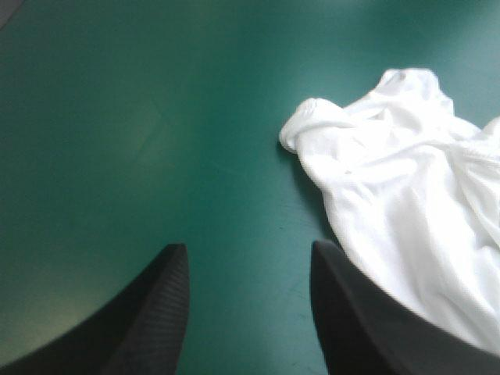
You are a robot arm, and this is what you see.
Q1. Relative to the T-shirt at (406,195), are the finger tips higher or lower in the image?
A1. Lower

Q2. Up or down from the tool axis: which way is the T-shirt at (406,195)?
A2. Down

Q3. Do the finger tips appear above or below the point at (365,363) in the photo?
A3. Above

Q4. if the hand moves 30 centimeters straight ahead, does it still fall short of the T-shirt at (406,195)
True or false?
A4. False

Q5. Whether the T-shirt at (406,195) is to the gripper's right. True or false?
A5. True

